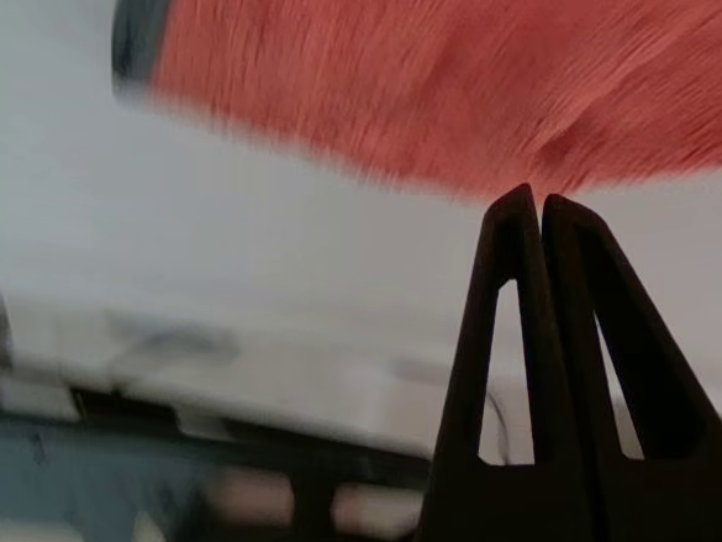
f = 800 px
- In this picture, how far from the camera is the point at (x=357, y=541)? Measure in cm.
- About 28.3 centimeters.
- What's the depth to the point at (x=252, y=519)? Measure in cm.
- About 28.3 centimeters.
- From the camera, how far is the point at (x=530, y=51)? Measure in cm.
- About 16.2 centimeters.
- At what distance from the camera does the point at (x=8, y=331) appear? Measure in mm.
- About 261 millimeters.
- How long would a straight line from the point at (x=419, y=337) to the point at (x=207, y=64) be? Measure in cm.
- About 11.3 centimeters.
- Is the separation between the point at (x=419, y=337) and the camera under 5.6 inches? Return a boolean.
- False
